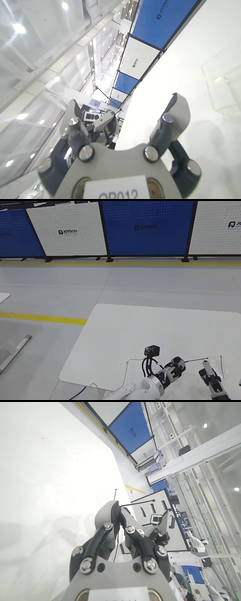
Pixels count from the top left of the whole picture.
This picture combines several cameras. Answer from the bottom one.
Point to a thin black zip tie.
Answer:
(137,503)

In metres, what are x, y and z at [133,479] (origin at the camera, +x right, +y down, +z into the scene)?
(0.436, -0.852, 2.622)

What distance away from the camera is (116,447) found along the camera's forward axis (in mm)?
2280

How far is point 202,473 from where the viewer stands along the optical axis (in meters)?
3.466

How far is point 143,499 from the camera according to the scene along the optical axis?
1.039 metres

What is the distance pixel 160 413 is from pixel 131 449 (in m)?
2.504

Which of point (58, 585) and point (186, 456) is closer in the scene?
point (58, 585)

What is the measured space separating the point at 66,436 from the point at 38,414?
0.269 feet

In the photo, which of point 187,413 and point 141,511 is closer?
point 141,511

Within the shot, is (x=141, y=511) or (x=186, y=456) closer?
(x=141, y=511)

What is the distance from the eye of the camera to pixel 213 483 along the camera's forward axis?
10.763ft

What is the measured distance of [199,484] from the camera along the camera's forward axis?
3727 millimetres

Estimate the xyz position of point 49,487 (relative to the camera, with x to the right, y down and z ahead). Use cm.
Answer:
(-16.3, -4.7, 19.5)

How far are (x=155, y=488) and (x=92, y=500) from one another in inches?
168.40

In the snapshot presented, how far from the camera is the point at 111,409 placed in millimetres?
1662

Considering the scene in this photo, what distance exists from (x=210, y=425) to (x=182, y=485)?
2.197m

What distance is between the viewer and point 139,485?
2984 mm

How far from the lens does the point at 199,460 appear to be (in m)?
2.757
